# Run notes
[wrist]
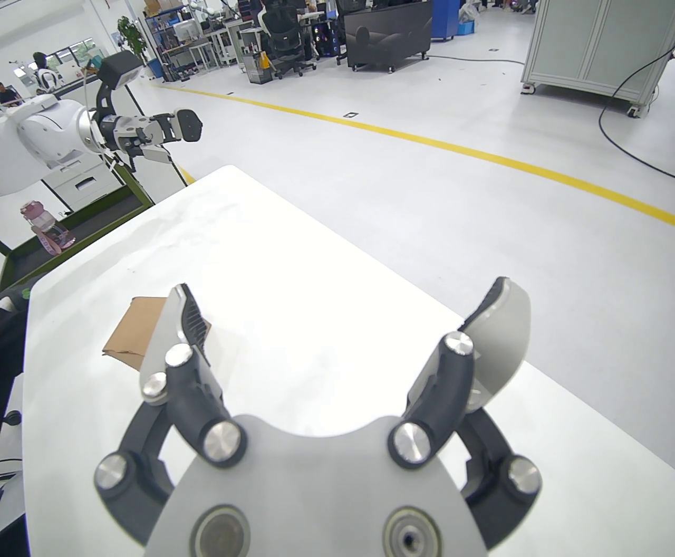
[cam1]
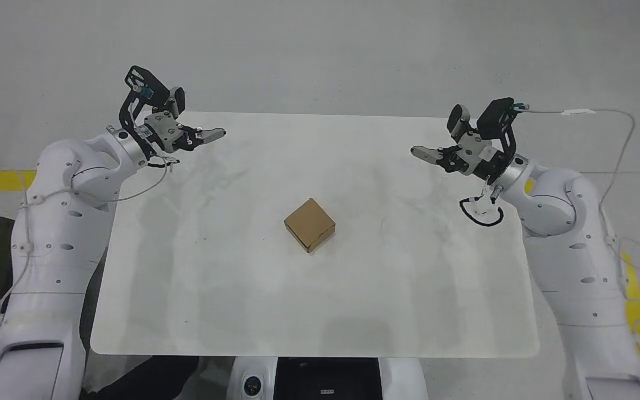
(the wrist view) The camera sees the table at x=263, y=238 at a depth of 49.3 cm.
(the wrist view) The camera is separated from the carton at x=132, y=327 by 31.0 cm.
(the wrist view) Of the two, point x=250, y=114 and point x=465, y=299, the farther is point x=250, y=114.
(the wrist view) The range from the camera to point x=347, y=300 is 37.1 cm.
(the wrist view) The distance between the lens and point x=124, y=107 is 117.0 cm.
